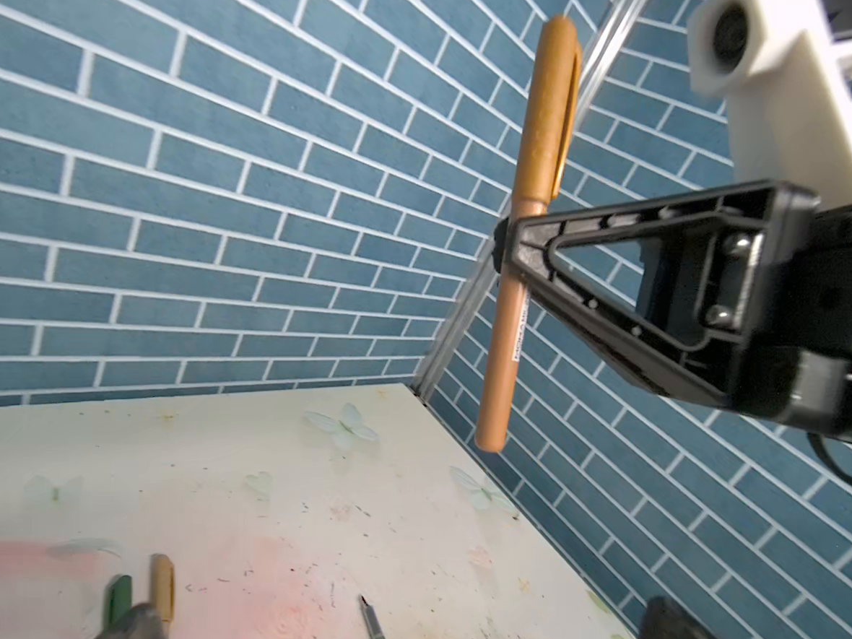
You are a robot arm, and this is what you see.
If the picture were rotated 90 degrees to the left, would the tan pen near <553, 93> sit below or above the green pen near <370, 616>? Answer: above
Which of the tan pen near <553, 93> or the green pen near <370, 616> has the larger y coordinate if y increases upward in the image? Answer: the tan pen
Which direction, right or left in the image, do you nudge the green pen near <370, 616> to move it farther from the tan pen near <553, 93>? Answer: left
